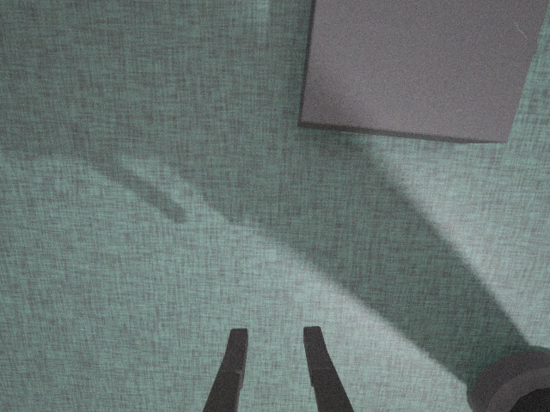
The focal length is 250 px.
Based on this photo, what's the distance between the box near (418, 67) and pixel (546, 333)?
Around 26 centimetres.
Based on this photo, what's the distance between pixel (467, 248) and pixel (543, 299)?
Around 8 centimetres.
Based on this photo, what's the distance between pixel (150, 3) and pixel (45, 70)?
Around 9 centimetres.
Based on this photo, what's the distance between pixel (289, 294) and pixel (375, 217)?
Around 10 centimetres.
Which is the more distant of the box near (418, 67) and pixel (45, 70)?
Pixel (45, 70) lies farther out.
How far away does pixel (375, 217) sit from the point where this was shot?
Somewhere near 20 centimetres.
